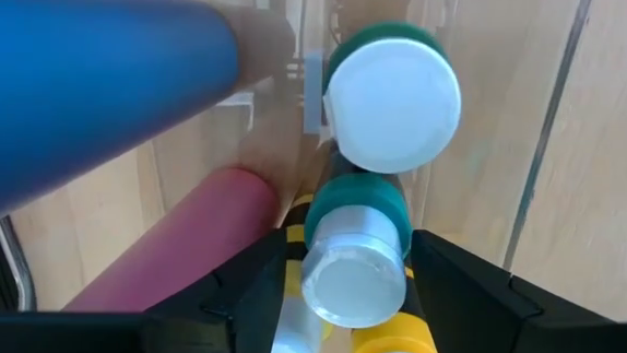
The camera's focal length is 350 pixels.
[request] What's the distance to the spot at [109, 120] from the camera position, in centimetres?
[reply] roughly 8.6 centimetres
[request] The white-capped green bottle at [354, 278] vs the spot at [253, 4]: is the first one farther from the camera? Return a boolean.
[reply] false
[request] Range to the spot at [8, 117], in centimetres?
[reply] roughly 6.1 centimetres
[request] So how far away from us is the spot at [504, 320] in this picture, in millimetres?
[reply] roughly 61 millimetres
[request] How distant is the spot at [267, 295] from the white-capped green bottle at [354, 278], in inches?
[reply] roughly 0.8 inches
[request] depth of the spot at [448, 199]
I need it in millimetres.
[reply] roughly 180 millimetres
